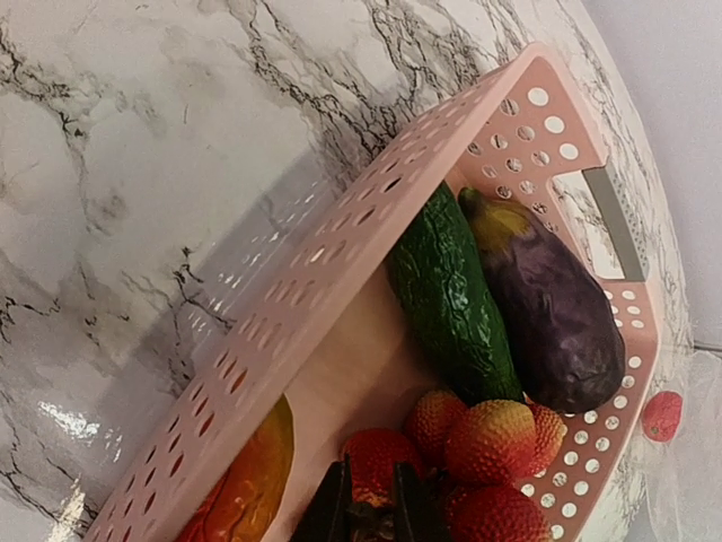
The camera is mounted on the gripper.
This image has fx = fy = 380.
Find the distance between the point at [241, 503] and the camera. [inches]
The point at [241, 503] sits about 4.0 in away.
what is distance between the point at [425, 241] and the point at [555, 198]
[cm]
I get 8.6 cm.
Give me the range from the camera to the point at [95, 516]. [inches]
The camera is 4.4 in from the point at [95, 516].
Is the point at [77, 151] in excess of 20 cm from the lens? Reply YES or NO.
NO.
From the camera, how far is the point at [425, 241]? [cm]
The point at [425, 241] sits about 14.3 cm away.
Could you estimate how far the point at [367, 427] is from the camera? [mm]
Estimated at 176 mm.
